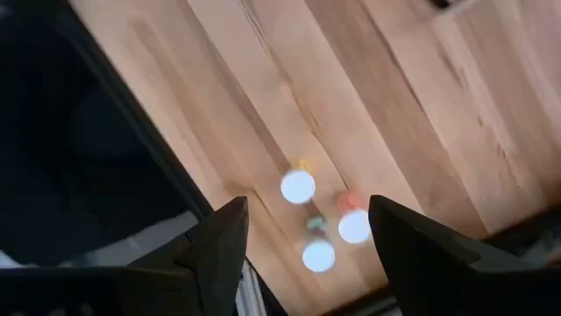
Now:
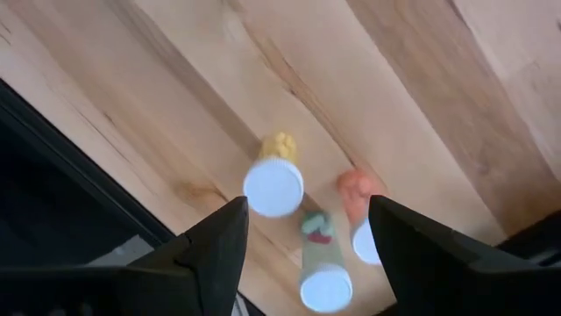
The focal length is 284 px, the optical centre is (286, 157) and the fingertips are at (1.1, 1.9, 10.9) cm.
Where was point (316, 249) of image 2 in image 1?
[314, 241]
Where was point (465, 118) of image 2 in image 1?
[420, 165]
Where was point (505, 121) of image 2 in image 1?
[446, 172]
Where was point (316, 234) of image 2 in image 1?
[316, 230]
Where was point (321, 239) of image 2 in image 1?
[319, 234]
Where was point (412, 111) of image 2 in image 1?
[387, 157]
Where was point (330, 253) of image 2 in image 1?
[323, 245]
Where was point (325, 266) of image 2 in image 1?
[318, 254]
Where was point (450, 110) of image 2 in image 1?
[412, 159]
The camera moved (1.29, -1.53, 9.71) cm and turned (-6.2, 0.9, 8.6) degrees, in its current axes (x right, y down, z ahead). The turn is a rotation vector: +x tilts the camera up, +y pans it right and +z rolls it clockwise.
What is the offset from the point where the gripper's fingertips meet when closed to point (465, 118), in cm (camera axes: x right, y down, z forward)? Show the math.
Same point in image 1: (420, 165)
Lens distortion: small
Without the rotation = (420, 165) rotated by (6.2, -0.9, -8.6) degrees = (413, 115)
Disparity in x = 413 - 465 = -52 px
Pixels from centre = 413 - 286 = 127 px
Depth = (focal length · move right - pixels from centre · move ahead) / disparity = (284 · 1.29 - 127 · 9.71) / (-52) = (366.36 - 1233.17) / (-52) = -866.81 / (-52) = 16.7 cm
Right of the camera = (x - centre x) · depth / focal length = (465 - 286) · 16.7 / 284 = 10.5 cm
Down from the camera = (y - centre y) · depth / focal length = (118 - 157) · 16.7 / 284 = -2.3 cm
Offset = (right, down, depth) - fingertips = (10.5, -2.3, 16.7) - (1.1, 1.9, 10.9) = (9.4, -4.2, 5.8) cm
Would the fingertips close on that exact spot? no
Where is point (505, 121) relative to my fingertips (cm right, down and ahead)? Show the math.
Same point in image 1: (446, 172)
Lens distortion: small
Without the rotation = (446, 172) rotated by (6.2, -0.9, -8.6) degrees = (439, 118)
Disparity in x = 439 - 505 = -66 px
Pixels from centre = 439 - 286 = 153 px
Depth = (focal length · move right - pixels from centre · move ahead) / disparity = (284 · 1.29 - 153 · 9.71) / (-66) = (366.36 - 1485.63) / (-66) = -1119.27 / (-66) = 17.0 cm
Right of the camera ≈ 13.3 cm
Down from the camera ≈ -2.2 cm
Offset = (right, down, depth) - fingertips = (13.3, -2.2, 17.0) - (1.1, 1.9, 10.9) = (12.2, -4.1, 6.1) cm
Would the fingertips close on that exact spot? no
